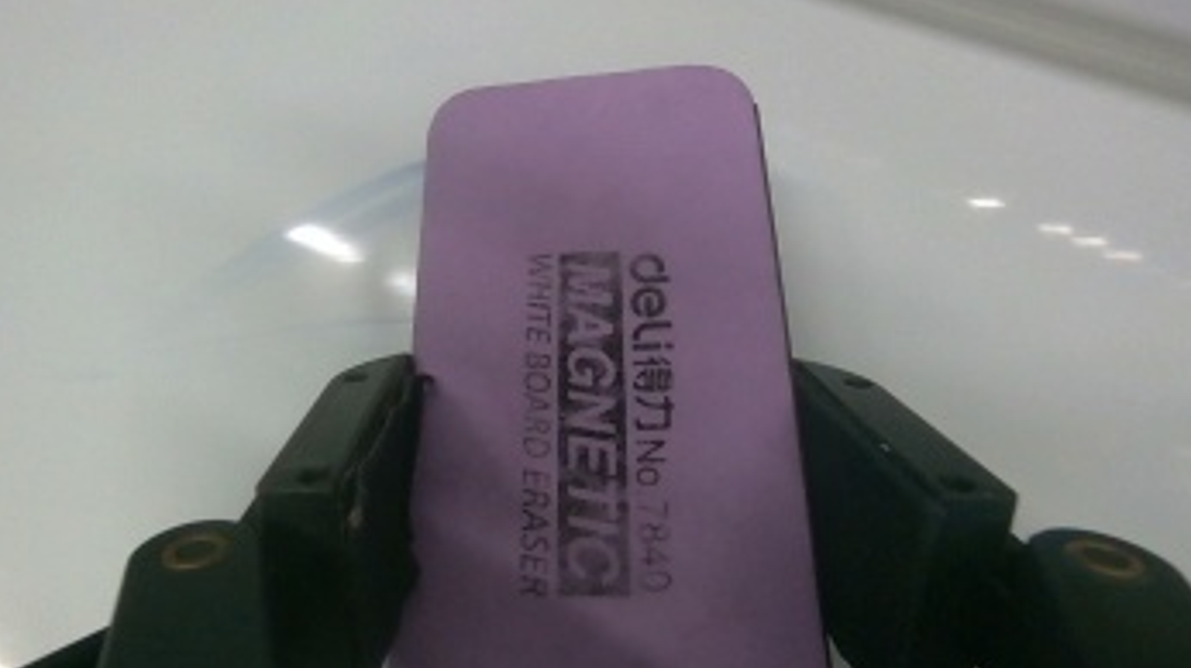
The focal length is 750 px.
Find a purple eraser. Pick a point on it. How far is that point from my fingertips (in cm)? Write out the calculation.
Where the fingertips would meet: at (581, 422), depth: about 11.2 cm
Purple eraser: at (610, 652), depth: about 7.7 cm
Ahead = object depth - fingertip depth = 7.7 - 11.2 = -3.5 cm
Right of the fingertips: about 0.0 cm
Down from the fingertips: about 2.2 cm
Total distance = sqrt(ahead^2 + right^2 + down^2) = sqrt((-3.5)^2 + 0.0^2 + 2.2^2) = 4.1 cm
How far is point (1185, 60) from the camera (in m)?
0.148
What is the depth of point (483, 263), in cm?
9.3
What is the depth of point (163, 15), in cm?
16.9
